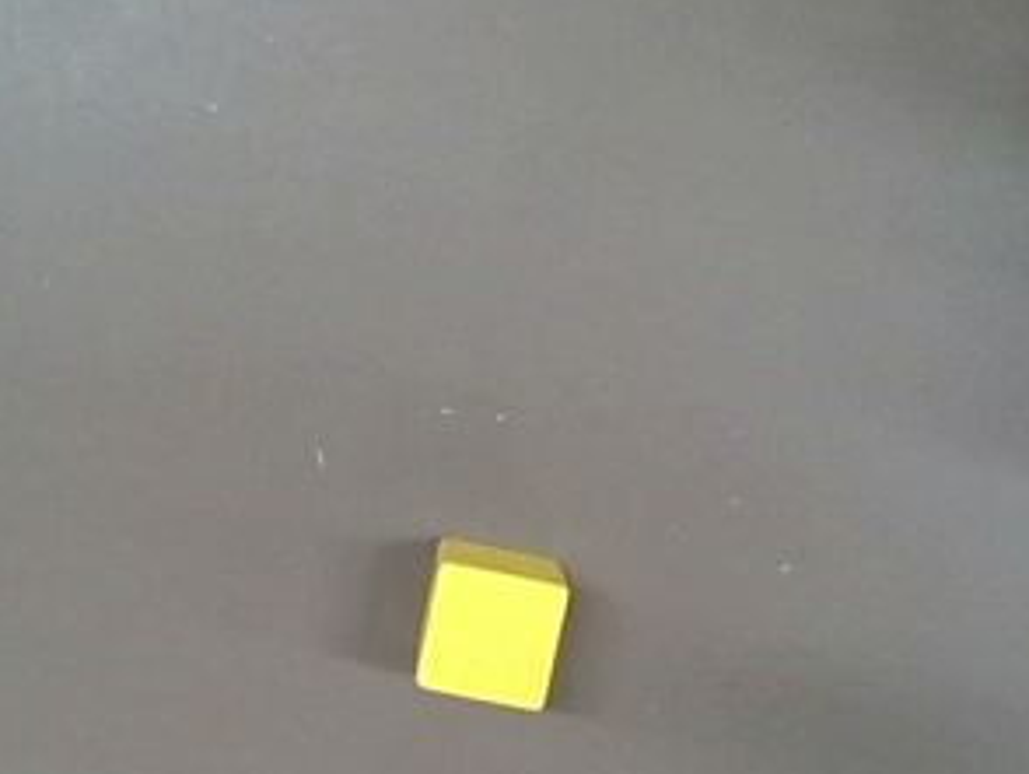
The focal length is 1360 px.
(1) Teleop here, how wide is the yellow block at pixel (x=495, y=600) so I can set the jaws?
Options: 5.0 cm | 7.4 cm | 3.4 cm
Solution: 5.0 cm
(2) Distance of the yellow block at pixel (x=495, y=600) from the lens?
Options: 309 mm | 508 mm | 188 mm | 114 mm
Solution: 508 mm
